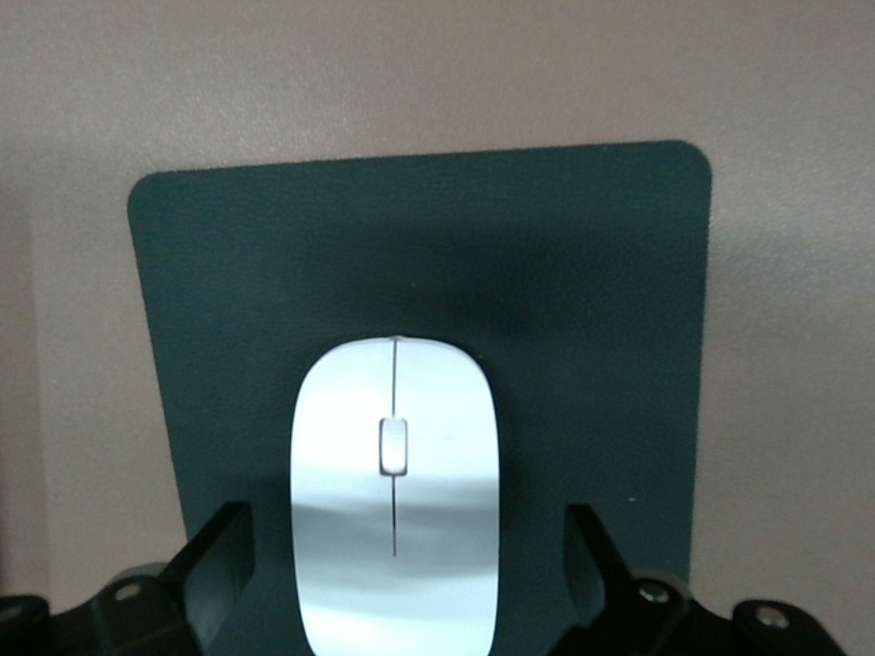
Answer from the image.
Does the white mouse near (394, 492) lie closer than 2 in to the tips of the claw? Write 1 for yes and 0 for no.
1
